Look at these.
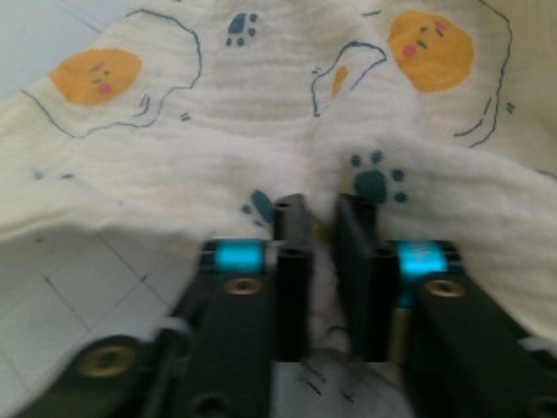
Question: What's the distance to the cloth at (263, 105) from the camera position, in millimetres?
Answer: The cloth at (263, 105) lies at roughly 133 millimeters from the camera.

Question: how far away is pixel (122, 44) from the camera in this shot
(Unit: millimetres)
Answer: From the lens, pixel (122, 44) is about 164 millimeters away.

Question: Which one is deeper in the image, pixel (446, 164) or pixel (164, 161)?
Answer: Between pixel (164, 161) and pixel (446, 164), the more distant from the lens is pixel (164, 161).

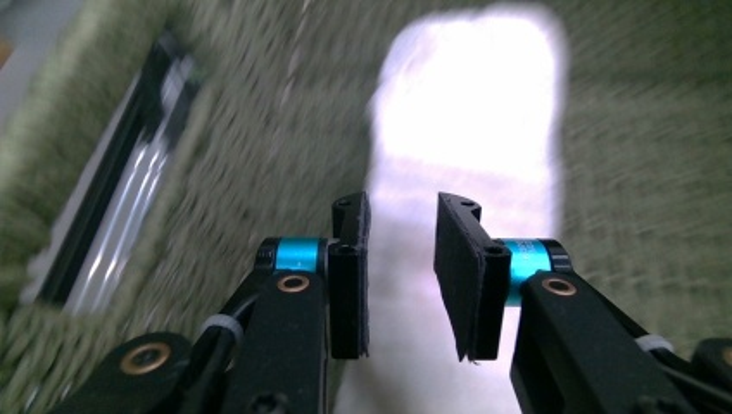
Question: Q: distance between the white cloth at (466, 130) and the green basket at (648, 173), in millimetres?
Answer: Between the white cloth at (466, 130) and the green basket at (648, 173), the distance is 86 millimeters.

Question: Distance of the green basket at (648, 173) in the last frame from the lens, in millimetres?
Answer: In camera coordinates, the green basket at (648, 173) in the last frame has a depth of 174 millimeters.

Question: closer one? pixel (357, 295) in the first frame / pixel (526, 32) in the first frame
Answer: For pixel (357, 295) in the first frame versus pixel (526, 32) in the first frame, closer to the camera is pixel (357, 295) in the first frame.

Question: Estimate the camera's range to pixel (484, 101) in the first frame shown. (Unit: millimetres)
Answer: From the lens, pixel (484, 101) in the first frame shown is about 125 millimeters away.

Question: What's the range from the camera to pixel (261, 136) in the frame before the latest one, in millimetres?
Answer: The estimated depth of pixel (261, 136) in the frame before the latest one from the camera is 123 millimeters.

